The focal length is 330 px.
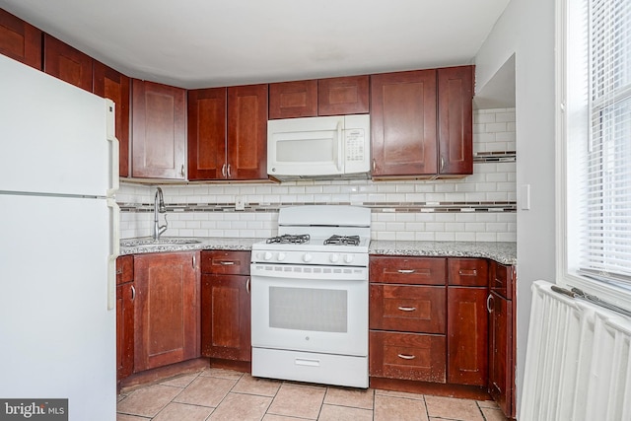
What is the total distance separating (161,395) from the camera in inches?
83.4

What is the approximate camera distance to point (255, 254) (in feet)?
7.57

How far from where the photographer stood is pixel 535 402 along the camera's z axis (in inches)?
47.4

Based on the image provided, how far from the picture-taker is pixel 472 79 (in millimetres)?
2322

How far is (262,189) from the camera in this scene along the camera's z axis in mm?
2959

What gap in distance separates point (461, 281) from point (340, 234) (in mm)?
999

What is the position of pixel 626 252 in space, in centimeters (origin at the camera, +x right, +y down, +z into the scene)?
(92, 13, 97)

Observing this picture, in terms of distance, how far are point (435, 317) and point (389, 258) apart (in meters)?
0.46

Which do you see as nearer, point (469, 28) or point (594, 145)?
point (594, 145)

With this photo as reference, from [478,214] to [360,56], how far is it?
59.0 inches

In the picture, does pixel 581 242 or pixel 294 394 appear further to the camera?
pixel 294 394

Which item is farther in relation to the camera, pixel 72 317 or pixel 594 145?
pixel 72 317

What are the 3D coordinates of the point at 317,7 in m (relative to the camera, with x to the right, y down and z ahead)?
(0.01, -1.08, 1.75)

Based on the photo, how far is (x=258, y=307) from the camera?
7.54ft

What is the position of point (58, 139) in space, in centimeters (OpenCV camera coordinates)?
(-103, -28, 131)

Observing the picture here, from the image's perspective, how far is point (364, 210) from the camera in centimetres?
271

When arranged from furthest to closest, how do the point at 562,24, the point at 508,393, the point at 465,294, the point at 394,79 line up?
the point at 394,79
the point at 465,294
the point at 508,393
the point at 562,24

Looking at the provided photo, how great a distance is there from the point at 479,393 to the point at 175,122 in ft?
9.69

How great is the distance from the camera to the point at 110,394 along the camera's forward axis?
5.20 feet

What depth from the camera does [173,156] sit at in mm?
2689

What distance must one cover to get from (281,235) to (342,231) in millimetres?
522

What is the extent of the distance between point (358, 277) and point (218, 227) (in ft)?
4.93

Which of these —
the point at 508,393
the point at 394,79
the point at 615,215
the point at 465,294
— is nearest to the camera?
the point at 615,215
